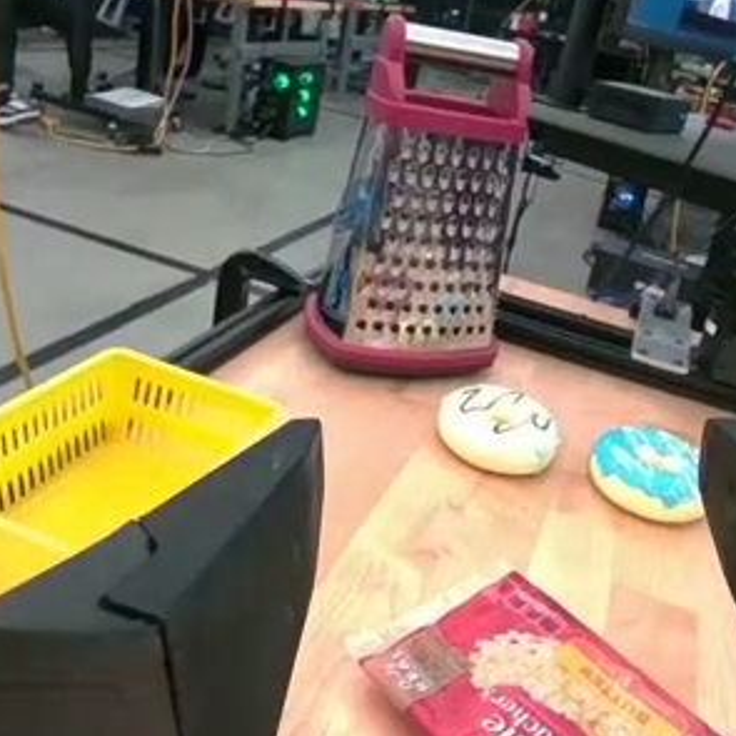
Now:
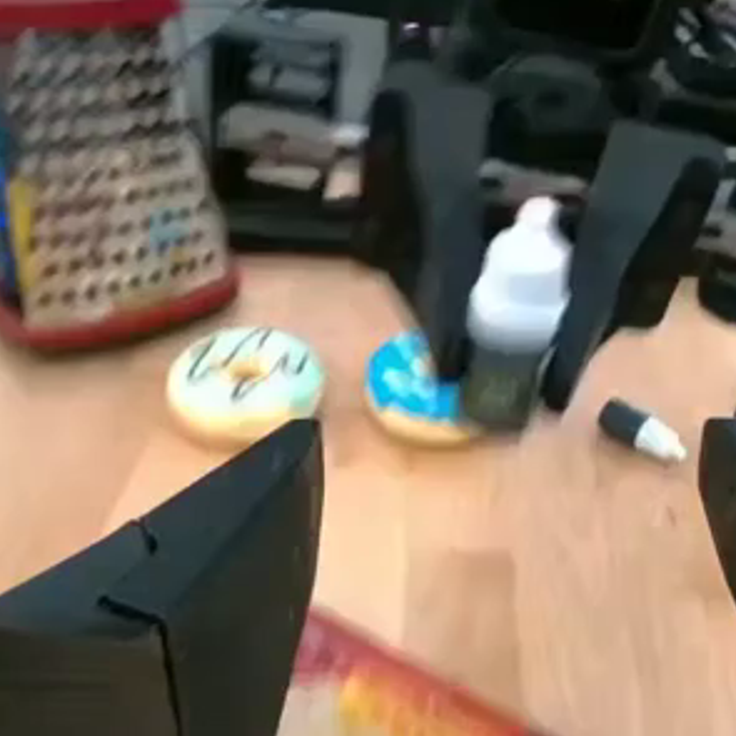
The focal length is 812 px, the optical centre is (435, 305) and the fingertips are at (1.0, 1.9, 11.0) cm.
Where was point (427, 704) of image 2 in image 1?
[624, 679]
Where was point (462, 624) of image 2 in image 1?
[651, 646]
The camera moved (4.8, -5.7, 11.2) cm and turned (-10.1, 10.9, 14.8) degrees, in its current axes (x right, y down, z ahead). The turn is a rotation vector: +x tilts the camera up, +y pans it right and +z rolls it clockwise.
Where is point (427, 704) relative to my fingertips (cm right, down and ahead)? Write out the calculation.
Match in image 1: (624, 679)
Lens distortion: small
Corrected for the turn = (624, 679) rotated by (10.1, -10.9, -14.8) degrees = (525, 474)
Parallax in y = 474 - 704 = -230 px
Pixels from centre = 474 - 305 = 169 px
Depth = (focal length * move down - pixels from centre * move ahead) / parallax = (812 * (-5.7) - 169 * 11.2) / (-230) = (-4628.4 - 1892.8) / (-230) = -6521.2 / (-230) = 28.4 cm
Right of the camera = (x - centre x) * depth / focal length = (427 - 435) * 28.4 / 812 = -0.3 cm
Down from the camera = (y - centre y) * depth / focal length = (704 - 305) * 28.4 / 812 = 14.0 cm
Offset = (right, down, depth) - fingertips = (-0.3, 14.0, 28.4) - (1.0, 1.9, 11.0) = (-1.3, 12.1, 17.4) cm
Is that point where the fingertips would close? no
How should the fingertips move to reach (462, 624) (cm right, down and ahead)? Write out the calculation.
Match in image 1: (651, 646)
Lens distortion: small
Corrected for the turn = (651, 646) rotated by (10.1, -10.9, -14.8) degrees = (541, 439)
Parallax in y = 439 - 624 = -185 px
Pixels from centre = 439 - 305 = 134 px
Depth = (focal length * move down - pixels from centre * move ahead) / parallax = (812 * (-5.7) - 134 * 11.2) / (-185) = (-4628.4 - 1500.8) / (-185) = -6129.2 / (-185) = 33.1 cm
Right of the camera = (x - centre x) * depth / focal length = (462 - 435) * 33.1 / 812 = 1.1 cm
Down from the camera = (y - centre y) * depth / focal length = (624 - 305) * 33.1 / 812 = 13.0 cm
Offset = (right, down, depth) - fingertips = (1.1, 13.0, 33.1) - (1.0, 1.9, 11.0) = (0.1, 11.1, 22.1) cm
Is that point where the fingertips would close? no
